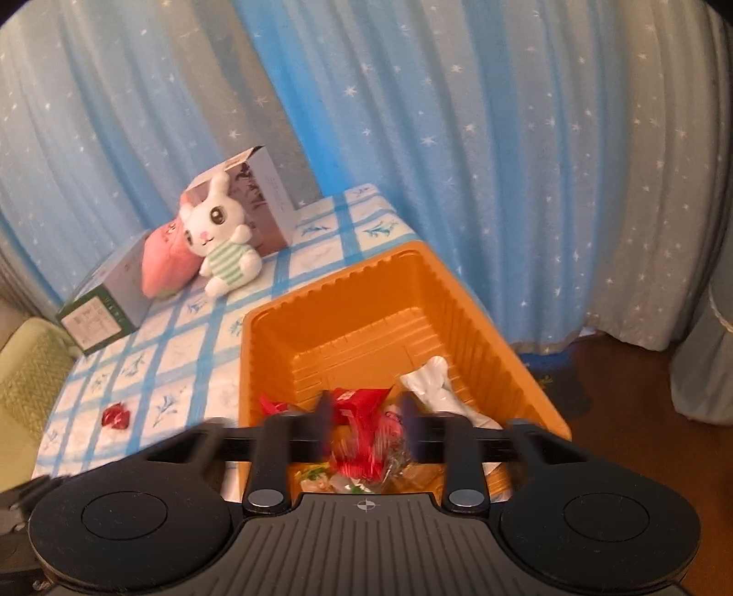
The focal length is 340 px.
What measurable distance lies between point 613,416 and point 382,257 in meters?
1.026

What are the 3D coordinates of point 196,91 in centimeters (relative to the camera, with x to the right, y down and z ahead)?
(-36.8, -49.4, 56.4)

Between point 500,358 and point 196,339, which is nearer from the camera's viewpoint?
point 500,358

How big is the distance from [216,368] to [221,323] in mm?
99

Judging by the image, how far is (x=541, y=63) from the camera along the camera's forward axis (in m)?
0.522

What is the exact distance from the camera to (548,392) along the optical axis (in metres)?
1.038

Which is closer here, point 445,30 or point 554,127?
point 445,30

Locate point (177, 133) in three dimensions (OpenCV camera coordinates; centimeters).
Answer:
(-48.7, -48.0, 70.4)

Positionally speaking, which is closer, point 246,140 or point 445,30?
point 445,30

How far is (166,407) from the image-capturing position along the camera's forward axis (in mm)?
408

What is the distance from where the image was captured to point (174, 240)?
0.606 metres

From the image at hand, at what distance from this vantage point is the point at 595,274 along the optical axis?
0.908 meters

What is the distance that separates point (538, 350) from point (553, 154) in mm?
690

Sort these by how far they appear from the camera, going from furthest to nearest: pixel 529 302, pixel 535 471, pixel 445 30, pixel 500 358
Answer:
1. pixel 529 302
2. pixel 445 30
3. pixel 500 358
4. pixel 535 471

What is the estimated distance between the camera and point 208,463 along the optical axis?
0.220 feet

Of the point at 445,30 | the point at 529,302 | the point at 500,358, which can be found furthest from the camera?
the point at 529,302

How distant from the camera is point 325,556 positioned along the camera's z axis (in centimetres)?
4.4

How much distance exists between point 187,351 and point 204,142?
1.900ft

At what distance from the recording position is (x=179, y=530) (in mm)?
44

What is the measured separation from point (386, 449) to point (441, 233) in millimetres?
675

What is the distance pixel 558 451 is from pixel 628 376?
1264mm

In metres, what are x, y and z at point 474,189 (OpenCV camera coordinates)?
(0.248, -0.291, 0.715)

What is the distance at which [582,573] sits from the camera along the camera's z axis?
3.3 centimetres
